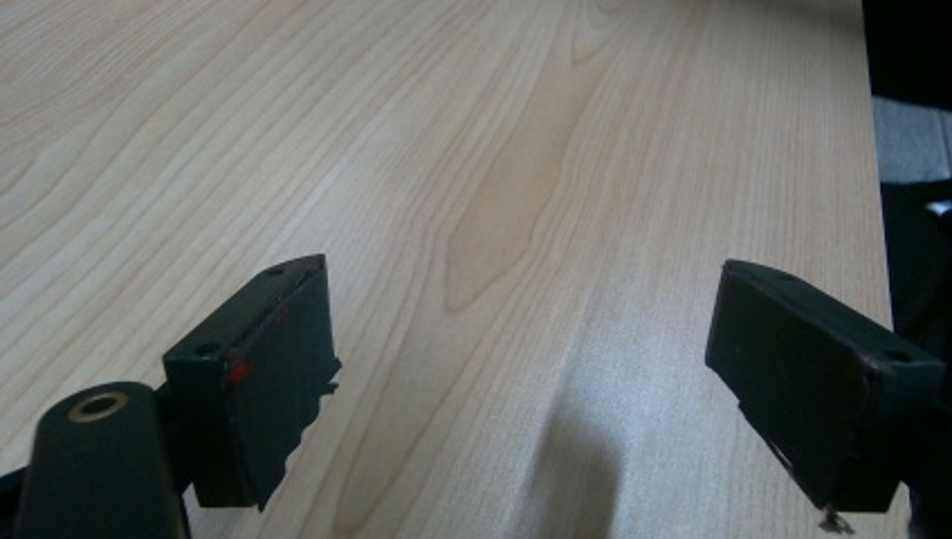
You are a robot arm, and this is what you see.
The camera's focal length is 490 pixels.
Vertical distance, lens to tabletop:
0.118 m
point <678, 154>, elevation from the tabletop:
0.000 m
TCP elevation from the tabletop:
0.021 m
